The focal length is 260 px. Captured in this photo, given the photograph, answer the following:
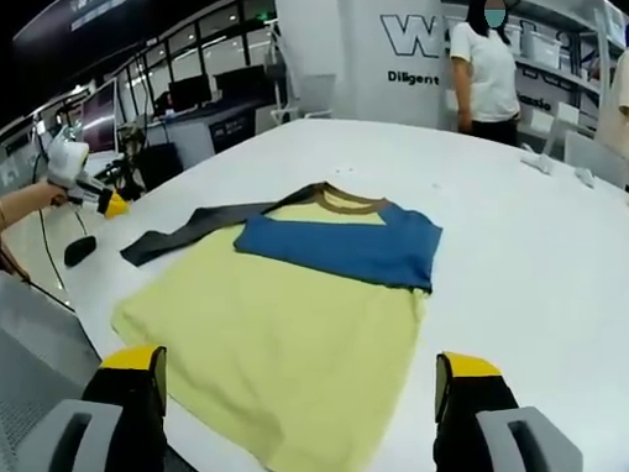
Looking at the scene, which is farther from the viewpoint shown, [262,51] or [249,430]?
[262,51]

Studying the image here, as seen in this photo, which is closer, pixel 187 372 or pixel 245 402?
pixel 245 402

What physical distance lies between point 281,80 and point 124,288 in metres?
2.604

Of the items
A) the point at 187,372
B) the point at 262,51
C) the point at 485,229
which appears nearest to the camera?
the point at 187,372

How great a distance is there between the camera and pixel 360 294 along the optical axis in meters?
0.299

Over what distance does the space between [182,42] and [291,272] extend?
505.3cm

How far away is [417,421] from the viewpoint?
17.3 cm

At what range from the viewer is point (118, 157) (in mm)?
563

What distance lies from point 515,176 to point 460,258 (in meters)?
0.466

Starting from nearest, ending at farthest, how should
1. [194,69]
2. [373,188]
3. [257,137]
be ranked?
[373,188]
[257,137]
[194,69]

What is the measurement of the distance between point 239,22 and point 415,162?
387.3cm

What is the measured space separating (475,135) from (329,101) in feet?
4.487

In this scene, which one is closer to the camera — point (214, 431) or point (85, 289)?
point (214, 431)

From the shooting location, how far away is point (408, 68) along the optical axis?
2075mm

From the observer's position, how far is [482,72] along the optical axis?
3.145 ft

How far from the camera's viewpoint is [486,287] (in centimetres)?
28.5

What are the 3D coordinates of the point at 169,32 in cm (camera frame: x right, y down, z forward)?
(-254.2, -372.5, 310.3)

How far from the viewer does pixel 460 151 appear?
710 mm

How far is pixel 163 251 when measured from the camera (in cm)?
39.8

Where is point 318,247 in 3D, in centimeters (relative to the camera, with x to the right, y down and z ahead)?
(0.5, 1.7, 37.0)

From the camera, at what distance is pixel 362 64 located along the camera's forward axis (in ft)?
7.363

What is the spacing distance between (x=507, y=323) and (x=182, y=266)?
1.484 feet

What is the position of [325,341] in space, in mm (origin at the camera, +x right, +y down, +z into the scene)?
(12, 107, 250)
